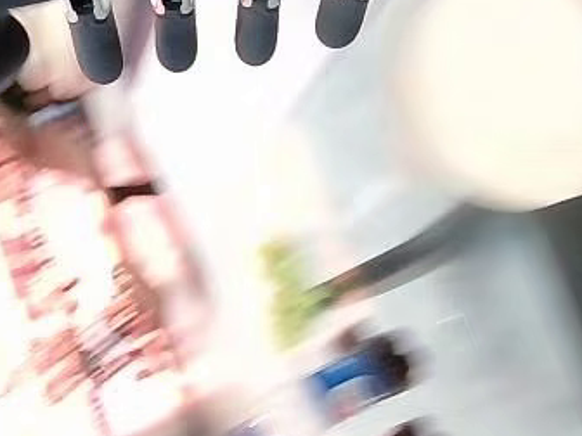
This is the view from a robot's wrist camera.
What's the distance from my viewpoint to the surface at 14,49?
That's 6.7 cm.
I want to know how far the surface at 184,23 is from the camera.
Depth: 15.5 cm.
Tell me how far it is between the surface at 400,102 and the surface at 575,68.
approx 17.9 cm
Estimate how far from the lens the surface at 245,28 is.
15.3 cm from the camera.
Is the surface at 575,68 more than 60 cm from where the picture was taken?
No.
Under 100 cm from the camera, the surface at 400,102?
Yes.
